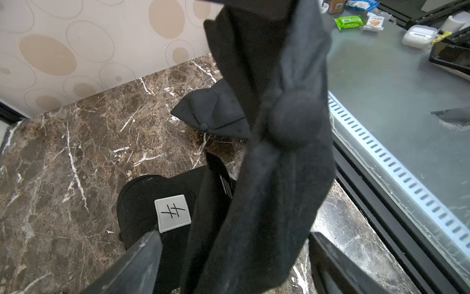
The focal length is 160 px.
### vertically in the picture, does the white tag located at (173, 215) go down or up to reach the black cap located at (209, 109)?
Up

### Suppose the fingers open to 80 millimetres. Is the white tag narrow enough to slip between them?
Yes

